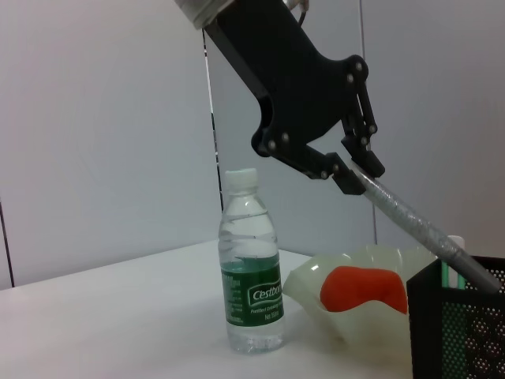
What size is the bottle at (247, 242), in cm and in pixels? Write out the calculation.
Actual size ≈ 17.6 cm
Endpoints: (239, 170), (259, 352)
Size in pixels = √((259 − 239)² + (352 − 170)²) = 183 px
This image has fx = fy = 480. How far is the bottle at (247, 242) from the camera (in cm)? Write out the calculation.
Depth = focal length × actual size / size in pixels = 480 × 17.6 / 183 = 46.2 cm
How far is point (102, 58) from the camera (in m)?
0.866
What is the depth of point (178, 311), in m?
0.604
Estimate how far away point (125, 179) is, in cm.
90.0
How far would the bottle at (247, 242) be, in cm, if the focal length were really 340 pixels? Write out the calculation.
Depth = focal length × actual size / size in pixels = 340 × 17.6 / 183 = 32.7 cm
